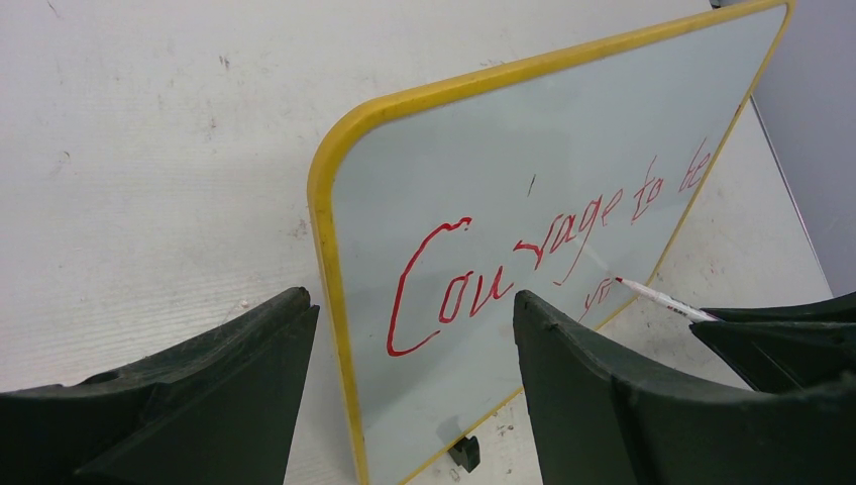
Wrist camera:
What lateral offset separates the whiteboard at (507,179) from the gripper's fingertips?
right: 3.9 centimeters

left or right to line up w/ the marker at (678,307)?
right

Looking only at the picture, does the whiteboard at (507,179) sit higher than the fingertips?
yes

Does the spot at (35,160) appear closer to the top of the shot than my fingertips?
yes

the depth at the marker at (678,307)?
approx. 34.0 centimeters

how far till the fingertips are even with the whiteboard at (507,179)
approx. 5.9 centimeters

